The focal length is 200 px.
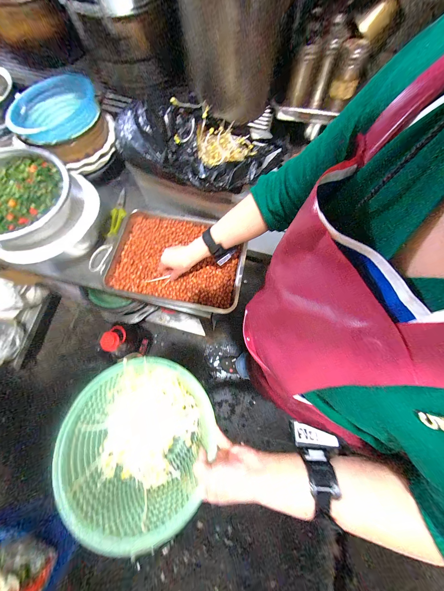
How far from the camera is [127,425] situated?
1.253 feet

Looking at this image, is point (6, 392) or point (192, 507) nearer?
point (192, 507)

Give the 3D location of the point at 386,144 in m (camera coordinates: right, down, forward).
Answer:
(0.146, -0.135, 0.179)

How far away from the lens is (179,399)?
39.5 centimetres

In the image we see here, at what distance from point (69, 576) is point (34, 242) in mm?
1629

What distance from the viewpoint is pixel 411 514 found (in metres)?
0.224

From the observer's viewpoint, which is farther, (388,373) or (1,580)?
(1,580)

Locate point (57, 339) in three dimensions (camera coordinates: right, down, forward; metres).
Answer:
(-1.053, 0.280, 1.290)

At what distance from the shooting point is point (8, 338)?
0.992 m

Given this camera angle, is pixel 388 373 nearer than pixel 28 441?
Yes

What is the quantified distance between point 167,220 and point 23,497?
1.610 metres

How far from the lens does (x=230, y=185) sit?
46.9cm

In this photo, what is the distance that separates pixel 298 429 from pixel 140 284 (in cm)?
51.4

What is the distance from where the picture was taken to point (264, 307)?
410 mm

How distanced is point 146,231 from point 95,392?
471mm

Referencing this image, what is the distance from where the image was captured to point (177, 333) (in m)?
1.344

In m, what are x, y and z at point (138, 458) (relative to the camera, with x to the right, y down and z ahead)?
(-0.152, 0.296, 0.365)

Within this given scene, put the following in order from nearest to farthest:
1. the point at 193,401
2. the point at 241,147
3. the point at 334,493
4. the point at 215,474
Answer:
the point at 334,493
the point at 215,474
the point at 193,401
the point at 241,147

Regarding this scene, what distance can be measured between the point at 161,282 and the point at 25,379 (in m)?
1.340

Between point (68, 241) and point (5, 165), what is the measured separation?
22.0 centimetres

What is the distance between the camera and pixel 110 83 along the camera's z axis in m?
0.609

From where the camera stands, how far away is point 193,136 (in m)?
0.469

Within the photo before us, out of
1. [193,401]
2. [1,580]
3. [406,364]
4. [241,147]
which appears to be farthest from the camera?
[1,580]
